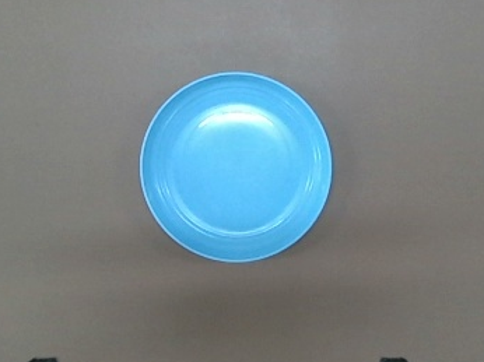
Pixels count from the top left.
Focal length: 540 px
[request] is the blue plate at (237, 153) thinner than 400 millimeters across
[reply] yes
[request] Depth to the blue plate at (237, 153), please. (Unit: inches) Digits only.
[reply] 22.6
